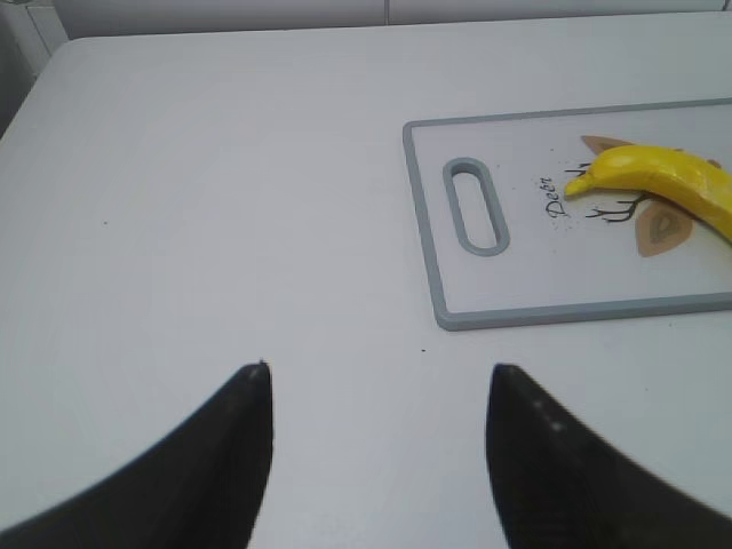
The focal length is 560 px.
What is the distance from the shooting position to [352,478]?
32.9 centimetres

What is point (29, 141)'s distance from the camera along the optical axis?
53.7 cm

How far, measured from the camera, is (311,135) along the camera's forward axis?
1.741 ft

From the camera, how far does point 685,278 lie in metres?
0.41

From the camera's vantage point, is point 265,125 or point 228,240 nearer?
point 228,240

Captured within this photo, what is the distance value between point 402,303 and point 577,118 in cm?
26.5

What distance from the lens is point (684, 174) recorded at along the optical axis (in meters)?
0.43

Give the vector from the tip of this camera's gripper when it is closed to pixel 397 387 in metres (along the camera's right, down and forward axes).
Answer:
(0.016, 0.051, 0.245)

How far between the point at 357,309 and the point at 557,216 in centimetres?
17.9

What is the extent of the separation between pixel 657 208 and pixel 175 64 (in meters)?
0.50

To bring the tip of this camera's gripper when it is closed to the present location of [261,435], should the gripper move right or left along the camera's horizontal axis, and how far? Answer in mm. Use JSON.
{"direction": "left", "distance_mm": 23}

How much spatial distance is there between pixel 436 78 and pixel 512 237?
22.7 centimetres

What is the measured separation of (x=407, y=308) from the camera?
15.88 inches

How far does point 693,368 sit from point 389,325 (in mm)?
200

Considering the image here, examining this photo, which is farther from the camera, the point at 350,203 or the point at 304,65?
the point at 304,65

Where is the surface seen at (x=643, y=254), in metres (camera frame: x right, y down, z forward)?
(0.205, -0.003, 0.422)

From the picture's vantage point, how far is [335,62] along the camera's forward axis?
607mm

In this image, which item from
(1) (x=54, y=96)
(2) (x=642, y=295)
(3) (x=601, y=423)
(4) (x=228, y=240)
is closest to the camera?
(3) (x=601, y=423)

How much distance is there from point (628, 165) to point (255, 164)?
1.027 feet

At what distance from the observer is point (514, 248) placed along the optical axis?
0.43 m

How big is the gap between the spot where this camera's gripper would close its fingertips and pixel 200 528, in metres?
0.05

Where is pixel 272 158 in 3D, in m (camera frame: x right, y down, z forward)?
(-0.088, -0.091, 0.511)

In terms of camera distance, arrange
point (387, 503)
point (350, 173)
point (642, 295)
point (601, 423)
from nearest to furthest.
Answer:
point (387, 503) < point (601, 423) < point (642, 295) < point (350, 173)

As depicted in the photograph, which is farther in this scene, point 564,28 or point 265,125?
point 564,28

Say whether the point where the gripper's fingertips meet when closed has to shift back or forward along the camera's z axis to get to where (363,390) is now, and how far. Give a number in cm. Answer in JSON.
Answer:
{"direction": "forward", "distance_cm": 24.4}

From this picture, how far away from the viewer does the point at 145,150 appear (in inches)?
20.62

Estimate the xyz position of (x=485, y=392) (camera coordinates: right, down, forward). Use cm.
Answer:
(7.5, 8.6, 36.1)
